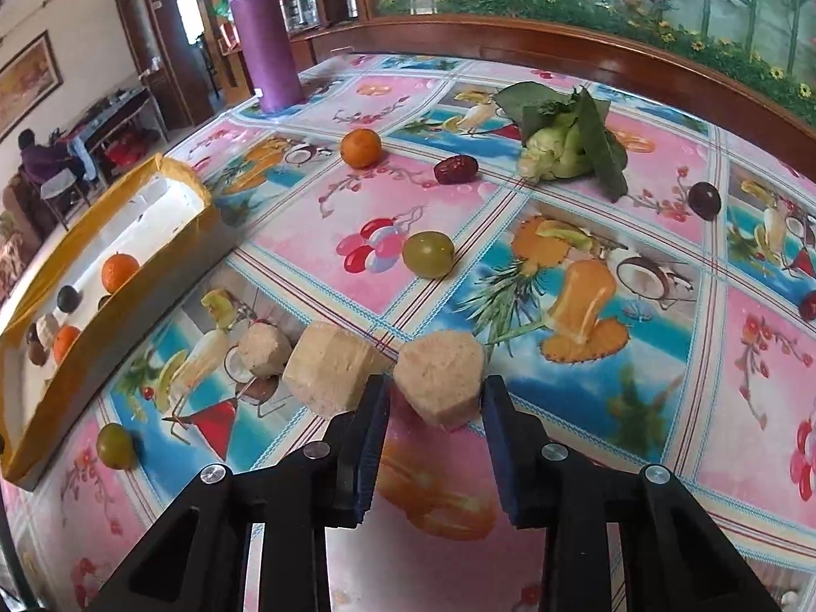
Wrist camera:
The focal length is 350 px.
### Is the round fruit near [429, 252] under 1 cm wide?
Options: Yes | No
No

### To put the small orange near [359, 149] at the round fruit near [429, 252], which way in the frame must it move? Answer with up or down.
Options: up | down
down

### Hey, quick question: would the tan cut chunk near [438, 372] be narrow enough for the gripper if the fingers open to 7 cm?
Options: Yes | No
Yes

